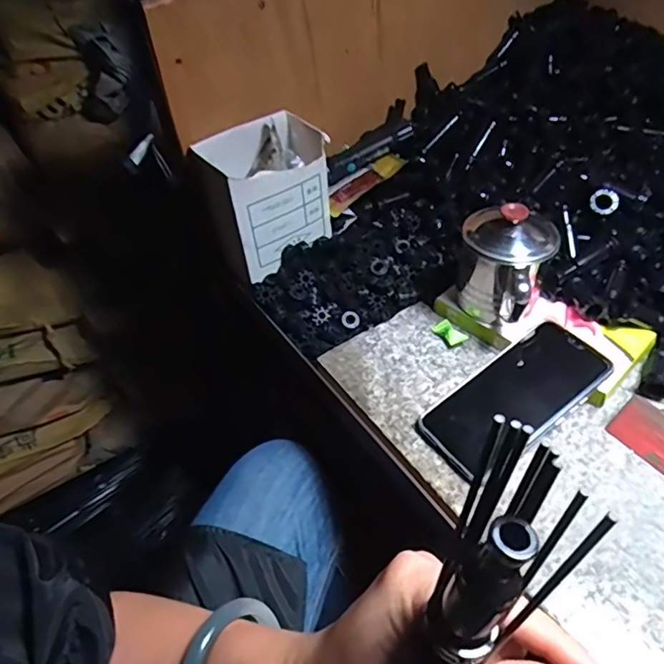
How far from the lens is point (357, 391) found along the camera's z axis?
0.490 metres

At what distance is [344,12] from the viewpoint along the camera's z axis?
1.856 ft

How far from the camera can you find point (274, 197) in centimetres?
55.9

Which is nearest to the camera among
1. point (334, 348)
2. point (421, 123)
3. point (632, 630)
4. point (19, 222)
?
point (632, 630)

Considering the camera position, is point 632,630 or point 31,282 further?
point 31,282

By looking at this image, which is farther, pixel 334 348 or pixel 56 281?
pixel 56 281

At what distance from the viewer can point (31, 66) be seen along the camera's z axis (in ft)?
2.851

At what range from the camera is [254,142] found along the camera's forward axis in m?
0.595

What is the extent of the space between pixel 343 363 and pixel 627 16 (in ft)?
2.024

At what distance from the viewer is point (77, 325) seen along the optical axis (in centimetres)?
105.0

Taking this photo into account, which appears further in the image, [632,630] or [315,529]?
[315,529]

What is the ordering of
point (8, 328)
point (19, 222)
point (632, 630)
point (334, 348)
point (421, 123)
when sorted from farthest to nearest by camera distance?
point (8, 328)
point (19, 222)
point (421, 123)
point (334, 348)
point (632, 630)

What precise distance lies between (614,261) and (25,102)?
39.06 inches

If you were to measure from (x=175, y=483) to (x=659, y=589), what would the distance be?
982 mm

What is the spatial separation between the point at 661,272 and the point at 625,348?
0.298 feet

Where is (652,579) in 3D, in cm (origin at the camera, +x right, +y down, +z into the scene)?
(21.4, 16.5, 35.7)

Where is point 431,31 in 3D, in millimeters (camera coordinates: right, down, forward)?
(125, -377, 671)

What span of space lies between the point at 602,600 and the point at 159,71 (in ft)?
1.856

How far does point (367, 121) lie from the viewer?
67.7 cm

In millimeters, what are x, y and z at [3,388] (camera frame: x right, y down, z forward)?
(-689, 118, 1123)

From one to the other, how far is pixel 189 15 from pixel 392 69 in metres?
0.270

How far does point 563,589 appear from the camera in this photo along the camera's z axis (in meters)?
0.357

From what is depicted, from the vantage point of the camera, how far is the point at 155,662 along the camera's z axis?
28.4 cm
